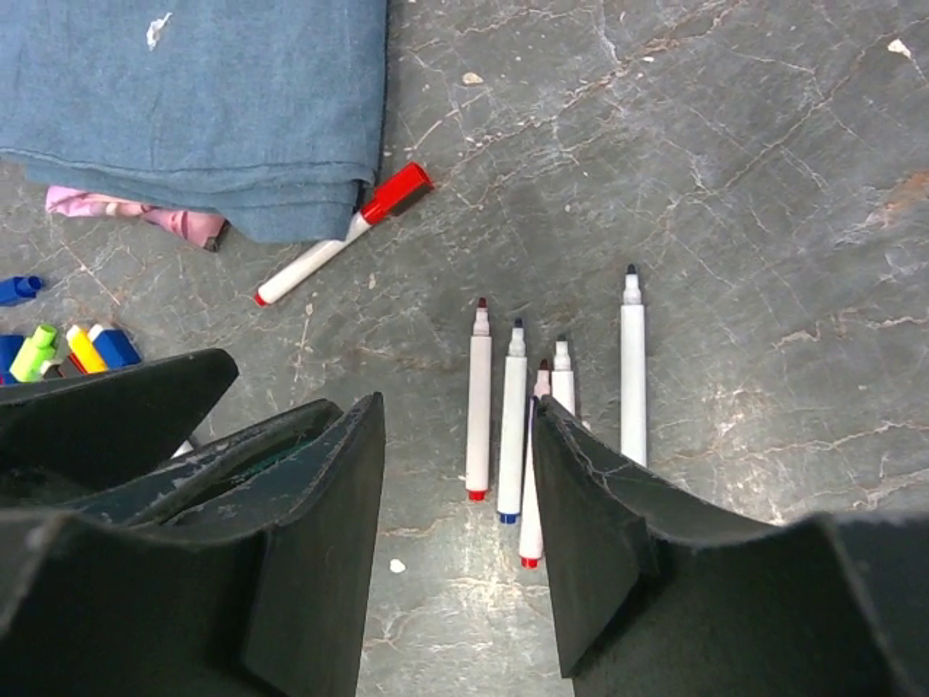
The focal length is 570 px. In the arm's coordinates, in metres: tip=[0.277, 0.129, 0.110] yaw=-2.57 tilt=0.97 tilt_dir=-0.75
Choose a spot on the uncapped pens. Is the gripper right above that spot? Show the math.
Uncapped pens: pixel (511, 421)
Spot straight below the gripper: (537, 397)
Error right in the picture ≈ -0.010 m
Error up in the picture ≈ -0.010 m
Picture right, in the arm's axes = (cos(yaw), sin(yaw)) = (cos(-2.57), sin(-2.57)) = (-0.841, -0.541)
Picture up, in the arm's axes = (-sin(yaw), cos(yaw)) = (0.541, -0.841)
Move = error right × picture right + error up × picture up = -0.010 × (-0.841, -0.541) + (-0.010) × (0.541, -0.841) = (0.003, 0.014) m
New position = tip + move = (0.277, 0.129) + (0.003, 0.014) = (0.280, 0.143) m
Length of the move = √(0.003² + 0.014²) = 0.014 m
Lined up (within 0.02 m)? 0.014 < 0.02, so yes
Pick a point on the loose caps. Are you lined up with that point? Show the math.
Loose caps: pixel (86, 350)
Spot straight below the gripper: (537, 397)
Error right in the picture ≈ -0.250 m
Error up in the picture ≈ 0.023 m
Picture right, in the arm's axes = (cos(yaw), sin(yaw)) = (cos(-2.57), sin(-2.57)) = (-0.841, -0.541)
Picture up, in the arm's axes = (-sin(yaw), cos(yaw)) = (0.541, -0.841)
Move = error right × picture right + error up × picture up = -0.250 × (-0.841, -0.541) + 0.023 × (0.541, -0.841) = (0.223, 0.116) m
New position = tip + move = (0.277, 0.129) + (0.223, 0.116) = (0.500, 0.245) m
Length of the move = √(0.223² + 0.116²) = 0.251 m
Lined up (within 0.02 m)? 0.251 ≥ 0.02, so no
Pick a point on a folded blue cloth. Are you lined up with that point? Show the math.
Folded blue cloth: pixel (203, 102)
Spot straight below the gripper: (537, 397)
Error right in the picture ≈ -0.142 m
Error up in the picture ≈ 0.133 m
Picture right, in the arm's axes = (cos(yaw), sin(yaw)) = (cos(-2.57), sin(-2.57)) = (-0.841, -0.541)
Picture up, in the arm's axes = (-sin(yaw), cos(yaw)) = (0.541, -0.841)
Move = error right × picture right + error up × picture up = -0.142 × (-0.841, -0.541) + 0.133 × (0.541, -0.841) = (0.191, -0.035) m
New position = tip + move = (0.277, 0.129) + (0.191, -0.035) = (0.468, 0.094) m
Length of the move = √(0.191² + (-0.035)²) = 0.194 m
Lined up (within 0.02 m)? 0.194 ≥ 0.02, so no
